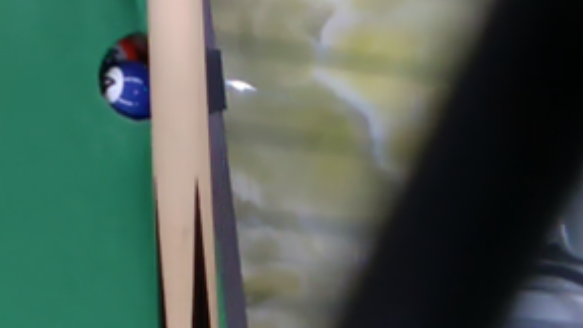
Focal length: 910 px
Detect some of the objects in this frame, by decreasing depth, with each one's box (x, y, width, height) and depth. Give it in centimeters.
- red billiard ball: [109, 32, 39, 33], 37.7 cm
- blue billiard ball: [101, 61, 49, 58], 37.2 cm

